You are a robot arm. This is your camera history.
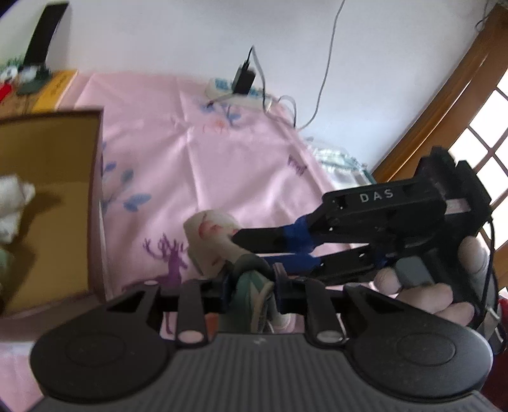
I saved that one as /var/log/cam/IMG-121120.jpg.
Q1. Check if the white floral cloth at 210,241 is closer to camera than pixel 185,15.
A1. yes

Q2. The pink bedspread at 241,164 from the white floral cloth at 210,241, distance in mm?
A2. Measured point to point, the pink bedspread at 241,164 and the white floral cloth at 210,241 are 261 mm apart.

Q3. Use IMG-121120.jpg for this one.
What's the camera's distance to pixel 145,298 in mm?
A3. Measured from the camera, pixel 145,298 is 78 mm away.

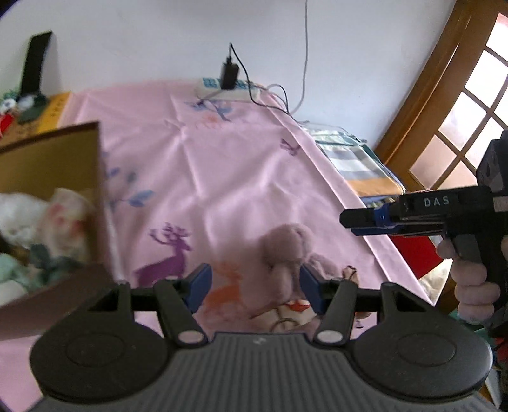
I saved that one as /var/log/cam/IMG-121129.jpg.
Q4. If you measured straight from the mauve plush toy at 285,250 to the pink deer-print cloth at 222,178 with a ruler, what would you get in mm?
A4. The distance of the mauve plush toy at 285,250 from the pink deer-print cloth at 222,178 is about 171 mm.

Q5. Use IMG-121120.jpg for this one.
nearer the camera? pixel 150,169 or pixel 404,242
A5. Weighing pixel 150,169 against pixel 404,242 for camera distance, the nearer is pixel 404,242.

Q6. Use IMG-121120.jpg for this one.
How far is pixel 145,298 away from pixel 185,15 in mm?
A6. Measured point to point, pixel 145,298 and pixel 185,15 are 607 mm apart.

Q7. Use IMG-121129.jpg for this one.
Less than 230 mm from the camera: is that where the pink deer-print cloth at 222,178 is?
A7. no

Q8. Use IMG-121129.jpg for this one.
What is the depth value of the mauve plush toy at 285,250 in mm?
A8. The mauve plush toy at 285,250 is at a depth of 262 mm.

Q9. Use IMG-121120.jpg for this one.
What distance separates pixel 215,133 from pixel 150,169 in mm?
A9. The direct distance between pixel 215,133 and pixel 150,169 works out to 164 mm.

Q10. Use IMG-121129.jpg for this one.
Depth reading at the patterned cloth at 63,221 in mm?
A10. The camera is separated from the patterned cloth at 63,221 by 160 mm.

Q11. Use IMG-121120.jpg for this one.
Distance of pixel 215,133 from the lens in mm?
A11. The camera is separated from pixel 215,133 by 431 mm.

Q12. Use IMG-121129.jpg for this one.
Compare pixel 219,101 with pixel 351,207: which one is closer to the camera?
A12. Looking at pixel 219,101 and pixel 351,207, what sits nearer the lens is pixel 351,207.

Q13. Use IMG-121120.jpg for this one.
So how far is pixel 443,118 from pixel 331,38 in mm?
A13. A straight line from pixel 443,118 to pixel 331,38 would be 985 mm long.

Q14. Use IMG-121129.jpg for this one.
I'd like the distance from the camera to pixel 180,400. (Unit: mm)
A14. The camera sees pixel 180,400 at a depth of 34 mm.

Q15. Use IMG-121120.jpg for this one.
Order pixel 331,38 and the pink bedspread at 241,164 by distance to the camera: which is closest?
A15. Comparing pixel 331,38 with the pink bedspread at 241,164, the nearer to the camera is the pink bedspread at 241,164.

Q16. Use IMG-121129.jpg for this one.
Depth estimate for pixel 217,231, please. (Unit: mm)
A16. Pixel 217,231 lies at roughly 303 mm from the camera.

